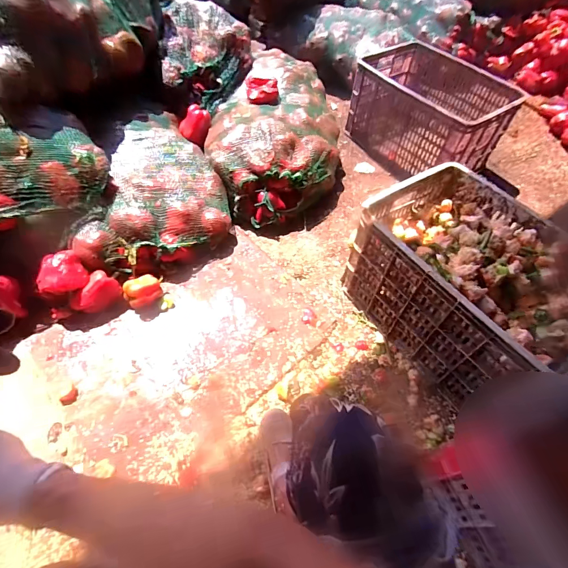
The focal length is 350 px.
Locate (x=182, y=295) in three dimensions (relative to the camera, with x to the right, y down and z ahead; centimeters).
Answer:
(-28.1, 3.2, 96.6)

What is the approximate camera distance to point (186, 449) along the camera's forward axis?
0.752 metres

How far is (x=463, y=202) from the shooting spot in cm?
93.3

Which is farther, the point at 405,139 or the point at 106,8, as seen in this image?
the point at 405,139

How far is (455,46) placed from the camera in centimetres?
176.8

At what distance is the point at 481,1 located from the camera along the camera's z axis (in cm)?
186.6

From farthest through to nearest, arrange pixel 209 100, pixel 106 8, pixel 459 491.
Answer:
pixel 209 100 → pixel 106 8 → pixel 459 491

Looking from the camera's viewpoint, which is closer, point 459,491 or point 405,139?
point 459,491

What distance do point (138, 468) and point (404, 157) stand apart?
1312mm

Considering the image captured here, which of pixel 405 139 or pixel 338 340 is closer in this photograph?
pixel 338 340

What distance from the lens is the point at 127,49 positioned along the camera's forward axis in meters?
1.040

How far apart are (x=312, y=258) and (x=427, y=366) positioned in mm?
456

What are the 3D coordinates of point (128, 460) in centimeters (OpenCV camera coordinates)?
(-31.8, 36.1, 71.4)

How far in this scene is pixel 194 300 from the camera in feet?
3.146

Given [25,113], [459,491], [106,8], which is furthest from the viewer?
[106,8]

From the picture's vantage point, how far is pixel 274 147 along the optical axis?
106.8cm

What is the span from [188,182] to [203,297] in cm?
35.5

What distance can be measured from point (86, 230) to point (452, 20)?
6.615 ft

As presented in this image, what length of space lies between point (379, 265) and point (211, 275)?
1.534 feet

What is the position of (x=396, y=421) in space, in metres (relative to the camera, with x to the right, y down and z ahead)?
(0.263, 0.321, 0.812)

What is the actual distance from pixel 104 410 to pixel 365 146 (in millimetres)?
1361

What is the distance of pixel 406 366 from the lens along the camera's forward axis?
88.2cm

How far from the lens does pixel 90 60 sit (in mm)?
986
